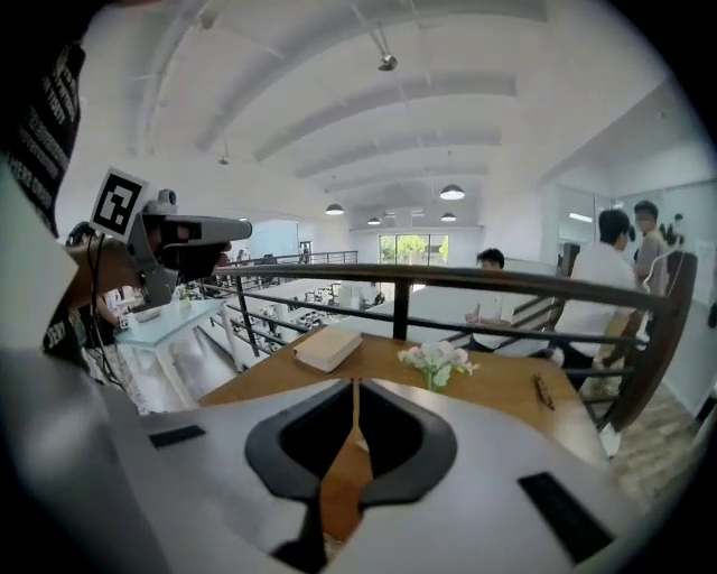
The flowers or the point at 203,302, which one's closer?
The flowers
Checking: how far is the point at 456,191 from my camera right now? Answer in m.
Roughly 2.81m
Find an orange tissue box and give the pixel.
No orange tissue box in this image
